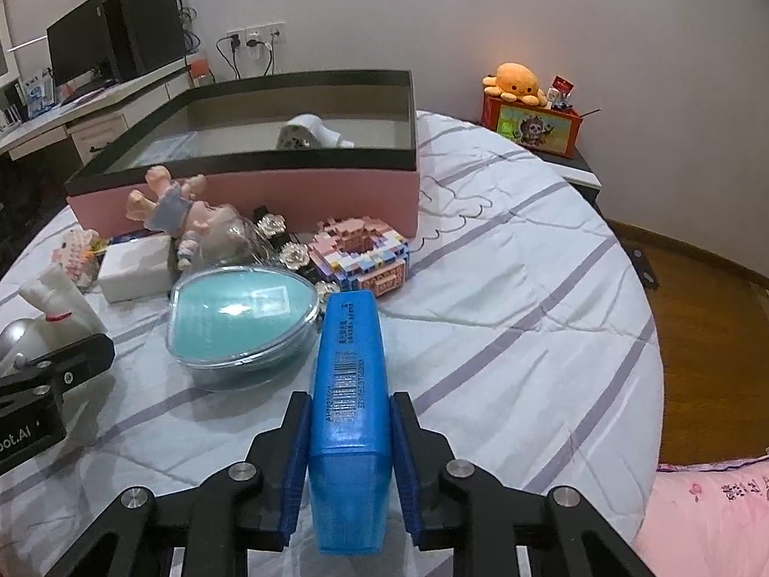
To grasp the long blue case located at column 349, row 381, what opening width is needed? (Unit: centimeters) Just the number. 2.3
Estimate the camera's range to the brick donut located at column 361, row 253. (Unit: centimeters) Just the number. 19.2
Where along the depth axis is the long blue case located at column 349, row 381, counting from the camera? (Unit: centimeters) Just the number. 11.3
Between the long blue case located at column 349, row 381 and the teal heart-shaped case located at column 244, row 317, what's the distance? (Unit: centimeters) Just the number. 6.2
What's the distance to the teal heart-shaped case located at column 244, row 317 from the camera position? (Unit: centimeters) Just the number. 15.1
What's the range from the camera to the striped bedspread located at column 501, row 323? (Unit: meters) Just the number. 0.172
